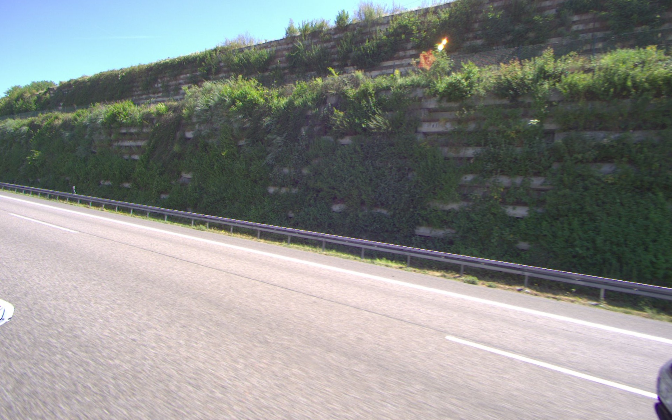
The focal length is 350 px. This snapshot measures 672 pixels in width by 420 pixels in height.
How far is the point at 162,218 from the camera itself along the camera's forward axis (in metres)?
24.4

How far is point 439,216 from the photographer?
15.7 metres

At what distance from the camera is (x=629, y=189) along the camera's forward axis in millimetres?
12556

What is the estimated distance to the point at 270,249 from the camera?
545 inches

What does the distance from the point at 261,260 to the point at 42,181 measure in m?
40.7

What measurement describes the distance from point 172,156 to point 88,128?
15.5 meters

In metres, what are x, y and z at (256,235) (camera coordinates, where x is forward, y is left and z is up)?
(19.42, 4.59, -0.86)

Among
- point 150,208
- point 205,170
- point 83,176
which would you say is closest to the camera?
point 150,208

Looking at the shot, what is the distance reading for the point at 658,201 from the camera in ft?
38.9

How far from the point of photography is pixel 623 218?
1203 cm

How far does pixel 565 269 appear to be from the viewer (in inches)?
498

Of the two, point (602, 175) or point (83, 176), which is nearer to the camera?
point (602, 175)

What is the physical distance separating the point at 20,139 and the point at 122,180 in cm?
2830

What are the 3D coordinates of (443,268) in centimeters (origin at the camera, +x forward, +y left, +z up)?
(1426, -436, -195)

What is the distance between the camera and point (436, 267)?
1419 cm

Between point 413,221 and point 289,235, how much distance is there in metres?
5.87

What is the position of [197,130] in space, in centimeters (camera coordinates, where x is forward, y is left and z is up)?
(2624, 1065, 649)

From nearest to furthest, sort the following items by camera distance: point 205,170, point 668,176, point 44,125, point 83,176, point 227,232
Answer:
point 668,176 < point 227,232 < point 205,170 < point 83,176 < point 44,125

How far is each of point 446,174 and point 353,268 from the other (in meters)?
7.63

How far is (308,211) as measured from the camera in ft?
62.5

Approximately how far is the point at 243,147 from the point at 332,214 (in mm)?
8986

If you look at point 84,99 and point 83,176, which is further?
point 84,99

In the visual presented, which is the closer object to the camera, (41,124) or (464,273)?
(464,273)
